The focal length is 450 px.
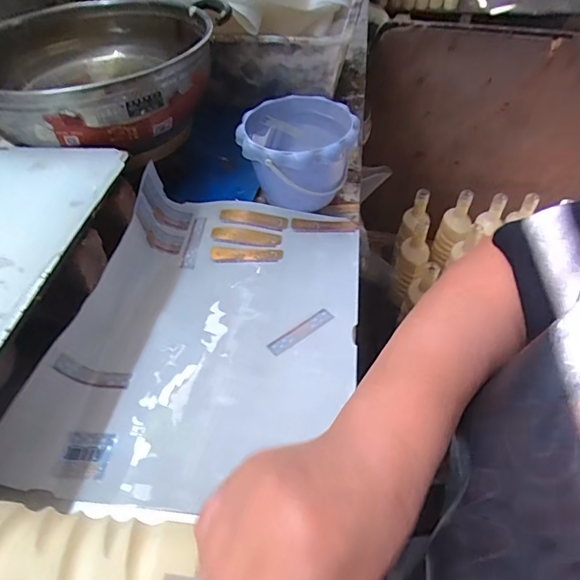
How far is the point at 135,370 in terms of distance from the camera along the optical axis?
0.480 meters

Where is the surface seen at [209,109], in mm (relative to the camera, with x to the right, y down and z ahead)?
(-126, -283, 704)

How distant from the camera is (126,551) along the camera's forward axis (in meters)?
0.241

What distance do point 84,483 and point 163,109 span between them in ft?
1.359

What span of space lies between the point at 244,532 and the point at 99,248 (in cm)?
36.4

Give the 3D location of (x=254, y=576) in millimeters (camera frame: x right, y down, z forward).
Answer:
(-14, 114, 179)

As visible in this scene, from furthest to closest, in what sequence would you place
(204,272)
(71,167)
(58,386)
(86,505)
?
1. (204,272)
2. (71,167)
3. (58,386)
4. (86,505)

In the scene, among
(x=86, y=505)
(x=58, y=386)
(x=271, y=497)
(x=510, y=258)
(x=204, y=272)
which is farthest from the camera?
(x=204, y=272)

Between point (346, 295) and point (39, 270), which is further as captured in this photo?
point (346, 295)

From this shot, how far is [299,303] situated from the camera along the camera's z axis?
0.537 metres

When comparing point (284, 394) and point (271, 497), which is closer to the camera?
point (271, 497)

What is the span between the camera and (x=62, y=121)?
50.5 cm

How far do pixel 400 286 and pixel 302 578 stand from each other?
98.1 centimetres

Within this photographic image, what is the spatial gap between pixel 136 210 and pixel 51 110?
0.452 feet

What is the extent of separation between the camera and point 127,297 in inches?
20.35

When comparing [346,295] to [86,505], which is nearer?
[86,505]

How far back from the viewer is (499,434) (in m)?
0.232

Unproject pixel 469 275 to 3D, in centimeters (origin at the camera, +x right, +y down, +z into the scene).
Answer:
(13.1, -1.1, 32.7)

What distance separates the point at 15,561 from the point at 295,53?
0.738 meters

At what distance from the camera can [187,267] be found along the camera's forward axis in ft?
1.898

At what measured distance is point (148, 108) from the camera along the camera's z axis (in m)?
0.528

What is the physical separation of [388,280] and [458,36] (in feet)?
2.435

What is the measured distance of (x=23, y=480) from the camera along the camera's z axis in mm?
390
